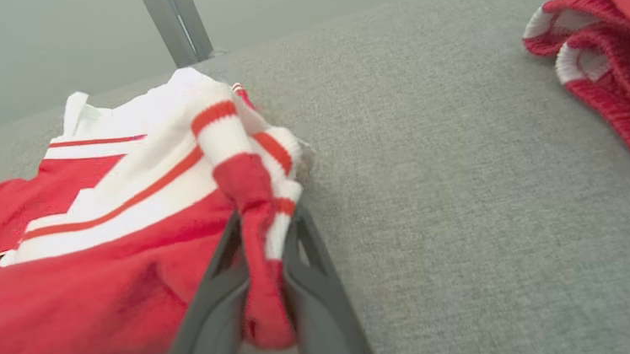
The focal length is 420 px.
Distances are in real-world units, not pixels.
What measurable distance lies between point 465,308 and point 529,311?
22 millimetres

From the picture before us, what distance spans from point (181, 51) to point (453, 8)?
0.488 metres

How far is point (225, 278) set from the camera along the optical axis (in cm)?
7.7

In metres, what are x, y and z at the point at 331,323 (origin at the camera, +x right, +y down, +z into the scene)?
(0.003, 0.024, 0.069)

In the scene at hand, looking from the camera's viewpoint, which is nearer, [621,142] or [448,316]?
[448,316]

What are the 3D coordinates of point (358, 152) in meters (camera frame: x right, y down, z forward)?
(0.024, -0.013, 0.236)

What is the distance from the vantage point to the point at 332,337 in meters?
0.068

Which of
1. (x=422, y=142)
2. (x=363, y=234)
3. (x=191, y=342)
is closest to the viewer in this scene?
(x=191, y=342)

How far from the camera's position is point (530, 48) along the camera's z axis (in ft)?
0.845

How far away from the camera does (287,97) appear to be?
29.5 centimetres

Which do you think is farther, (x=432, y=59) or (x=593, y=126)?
(x=432, y=59)

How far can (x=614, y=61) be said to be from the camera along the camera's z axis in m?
0.212

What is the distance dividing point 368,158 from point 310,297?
0.539 ft

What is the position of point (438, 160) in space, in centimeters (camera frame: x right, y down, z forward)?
(6.2, -0.8, 22.1)

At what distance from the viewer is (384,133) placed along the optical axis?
244mm

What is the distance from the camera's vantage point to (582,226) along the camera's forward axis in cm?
18.2

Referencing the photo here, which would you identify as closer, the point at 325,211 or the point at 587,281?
the point at 587,281

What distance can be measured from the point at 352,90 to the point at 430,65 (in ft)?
0.171

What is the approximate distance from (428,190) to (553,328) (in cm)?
7.6

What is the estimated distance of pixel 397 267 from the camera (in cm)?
18.3

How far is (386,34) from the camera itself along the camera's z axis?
13.22 inches

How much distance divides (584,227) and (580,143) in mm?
50

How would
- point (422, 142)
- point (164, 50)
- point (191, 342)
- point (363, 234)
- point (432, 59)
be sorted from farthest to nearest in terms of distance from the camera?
point (164, 50) > point (432, 59) > point (422, 142) > point (363, 234) > point (191, 342)
